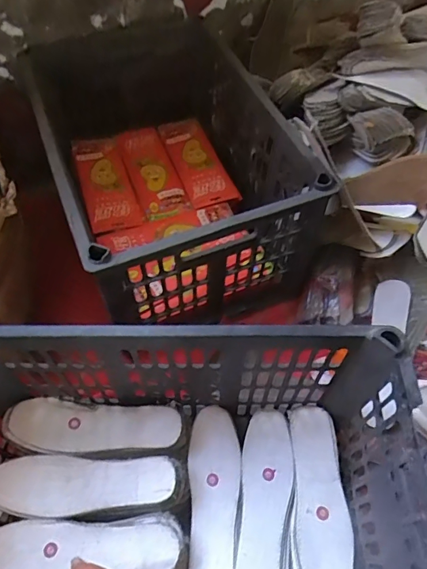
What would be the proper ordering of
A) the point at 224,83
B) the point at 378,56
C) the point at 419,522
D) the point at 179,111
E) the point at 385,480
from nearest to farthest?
the point at 419,522 < the point at 385,480 < the point at 378,56 < the point at 224,83 < the point at 179,111

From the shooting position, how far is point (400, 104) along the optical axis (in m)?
0.653

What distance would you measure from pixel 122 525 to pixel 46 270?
0.560 metres

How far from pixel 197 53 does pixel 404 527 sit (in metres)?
0.860

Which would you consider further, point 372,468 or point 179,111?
point 179,111

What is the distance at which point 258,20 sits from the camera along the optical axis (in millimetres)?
973

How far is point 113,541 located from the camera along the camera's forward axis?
0.501 meters

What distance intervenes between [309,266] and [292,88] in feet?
0.993

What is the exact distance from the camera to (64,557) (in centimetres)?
48.8

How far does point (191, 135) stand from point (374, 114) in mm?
392

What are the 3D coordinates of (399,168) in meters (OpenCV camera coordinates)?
(0.278, -0.174, 0.640)

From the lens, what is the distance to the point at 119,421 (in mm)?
570

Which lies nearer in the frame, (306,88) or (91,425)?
(91,425)

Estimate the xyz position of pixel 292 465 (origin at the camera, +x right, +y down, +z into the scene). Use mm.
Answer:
(105, 243, 571)

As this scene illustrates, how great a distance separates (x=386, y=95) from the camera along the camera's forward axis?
2.144 ft

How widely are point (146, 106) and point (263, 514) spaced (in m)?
0.811

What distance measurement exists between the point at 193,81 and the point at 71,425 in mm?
713

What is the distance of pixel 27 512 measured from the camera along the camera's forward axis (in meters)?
0.506

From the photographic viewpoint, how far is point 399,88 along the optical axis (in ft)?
2.175

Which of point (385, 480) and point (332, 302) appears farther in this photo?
point (332, 302)

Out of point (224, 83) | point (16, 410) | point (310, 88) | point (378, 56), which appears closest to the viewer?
point (16, 410)

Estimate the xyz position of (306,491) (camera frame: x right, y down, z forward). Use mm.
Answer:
(121, 269, 555)

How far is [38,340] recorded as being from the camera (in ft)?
1.456
